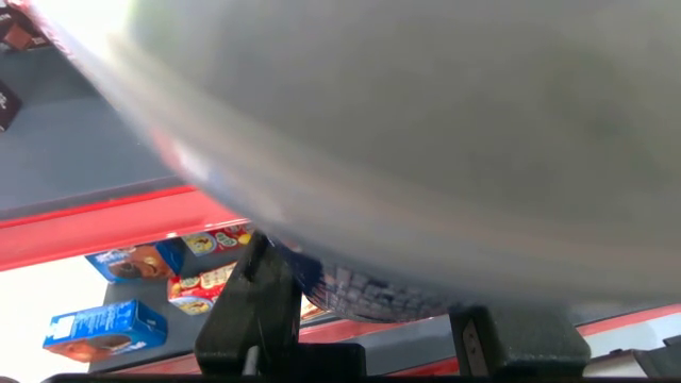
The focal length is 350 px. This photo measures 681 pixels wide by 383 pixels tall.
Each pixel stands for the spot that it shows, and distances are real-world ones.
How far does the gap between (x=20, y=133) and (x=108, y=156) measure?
0.099 meters

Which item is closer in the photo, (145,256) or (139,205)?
(139,205)

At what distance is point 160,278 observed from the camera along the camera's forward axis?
2.074ft

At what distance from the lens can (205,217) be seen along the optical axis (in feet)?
0.855

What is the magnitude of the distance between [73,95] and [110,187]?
0.476ft

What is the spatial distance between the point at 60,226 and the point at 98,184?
38 mm

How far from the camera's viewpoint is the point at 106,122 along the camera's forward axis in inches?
11.97

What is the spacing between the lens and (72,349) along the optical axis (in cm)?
51.7

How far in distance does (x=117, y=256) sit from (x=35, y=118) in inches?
13.07

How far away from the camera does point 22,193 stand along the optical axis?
25.8cm

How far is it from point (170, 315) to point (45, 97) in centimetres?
41.8

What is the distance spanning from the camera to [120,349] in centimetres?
55.4

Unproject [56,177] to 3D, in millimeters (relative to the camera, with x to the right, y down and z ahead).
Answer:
(-220, -14, 268)

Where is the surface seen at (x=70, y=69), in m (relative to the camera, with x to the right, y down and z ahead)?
(-0.279, -0.130, 0.357)

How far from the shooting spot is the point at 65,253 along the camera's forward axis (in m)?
0.258

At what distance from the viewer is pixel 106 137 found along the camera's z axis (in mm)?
292

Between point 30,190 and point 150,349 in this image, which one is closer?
point 30,190

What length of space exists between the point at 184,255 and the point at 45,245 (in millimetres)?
351

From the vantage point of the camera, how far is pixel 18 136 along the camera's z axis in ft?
0.987

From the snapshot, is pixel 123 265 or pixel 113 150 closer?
pixel 113 150

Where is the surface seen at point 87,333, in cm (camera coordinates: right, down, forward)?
(-37.0, 20.1, 50.3)
